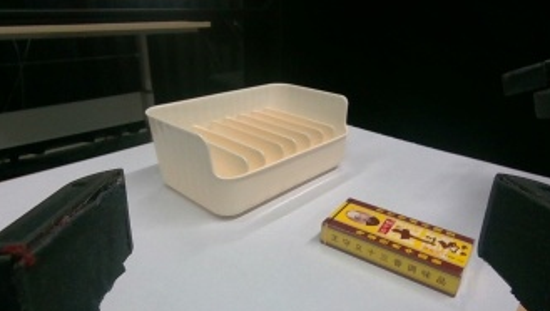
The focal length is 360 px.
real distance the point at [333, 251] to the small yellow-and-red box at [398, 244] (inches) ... 2.3
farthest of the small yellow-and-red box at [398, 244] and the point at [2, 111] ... point at [2, 111]
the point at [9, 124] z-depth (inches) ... 60.6
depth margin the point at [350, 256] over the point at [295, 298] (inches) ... 2.0
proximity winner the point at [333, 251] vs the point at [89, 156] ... point at [333, 251]
